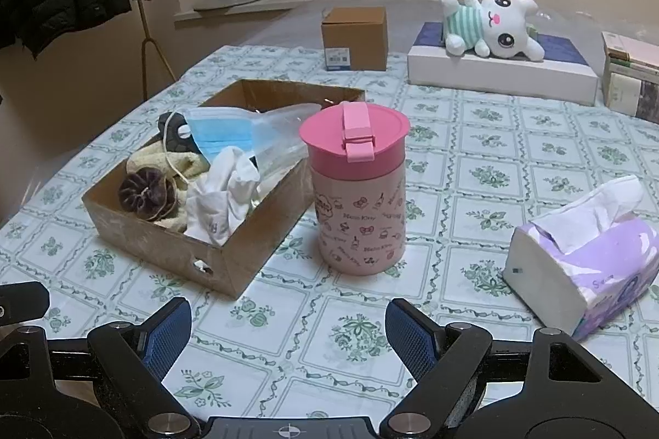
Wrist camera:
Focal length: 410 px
In the image, which direction should the pink lidded cup be nudged to increase its distance from the purple tissue pack, left or right?
=> left
Is it wrong to say that the purple tissue pack sits right of the dark purple scrunchie from the camera's point of view?
=> no
Which one, the blue face mask or the white plush toy, is not the rightmost of the two?
=> the blue face mask
Trimming the picture strip by strip from its top, does the dark purple scrunchie survive longer than the white plush toy?
=> yes
When adding a border on one side to centre the white plush toy, which side is left without a border, left or right?
=> left
If the pink lidded cup were pushed sideways until it fit snugly against the dark purple scrunchie, which way would it travel in the photo, left or right?
=> left
